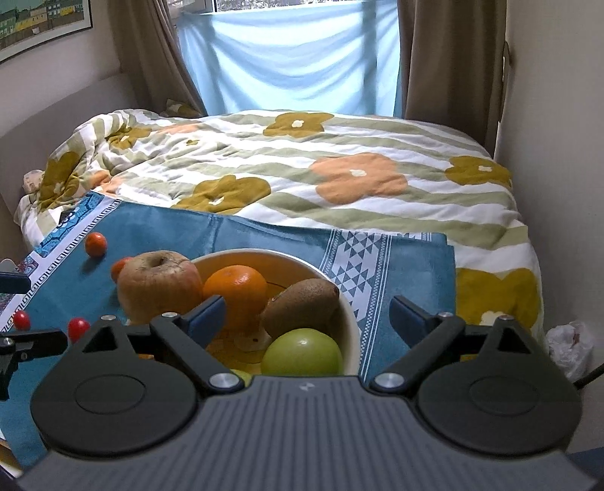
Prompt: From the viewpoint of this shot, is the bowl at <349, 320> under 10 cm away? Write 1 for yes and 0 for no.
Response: 0

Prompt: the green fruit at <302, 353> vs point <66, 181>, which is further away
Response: point <66, 181>

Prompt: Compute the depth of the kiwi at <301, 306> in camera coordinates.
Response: 20.2 cm

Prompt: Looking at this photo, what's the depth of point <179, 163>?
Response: 97.7 cm

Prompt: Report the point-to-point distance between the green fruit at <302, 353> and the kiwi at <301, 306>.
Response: 4.1 cm

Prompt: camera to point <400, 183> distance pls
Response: 74.5 cm

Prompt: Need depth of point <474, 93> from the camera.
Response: 101.9 cm

